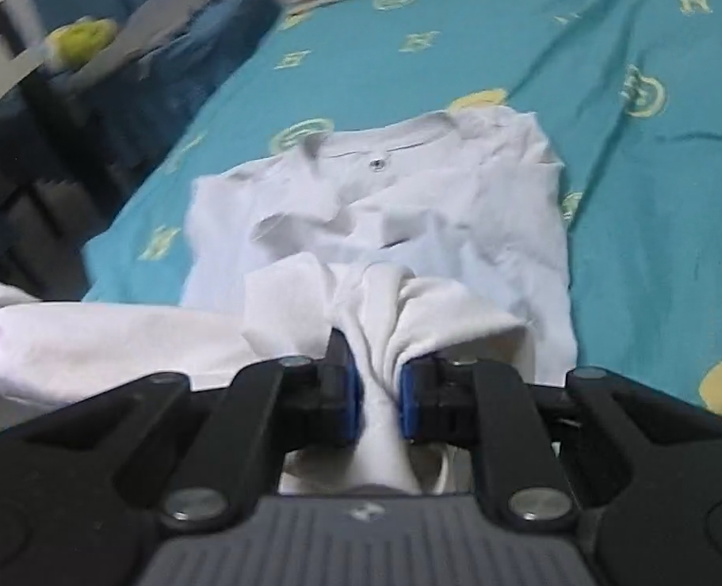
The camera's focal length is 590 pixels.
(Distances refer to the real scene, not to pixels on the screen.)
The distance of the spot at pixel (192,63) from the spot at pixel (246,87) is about 14.1 in.
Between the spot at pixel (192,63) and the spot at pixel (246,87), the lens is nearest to the spot at pixel (246,87).
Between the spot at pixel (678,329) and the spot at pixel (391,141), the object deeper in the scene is the spot at pixel (391,141).
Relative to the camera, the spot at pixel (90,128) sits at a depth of 45.8 in.
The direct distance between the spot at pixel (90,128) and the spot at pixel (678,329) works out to 47.4 in.
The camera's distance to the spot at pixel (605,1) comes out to 25.3 in.
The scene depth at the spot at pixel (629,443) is 2.8 in.
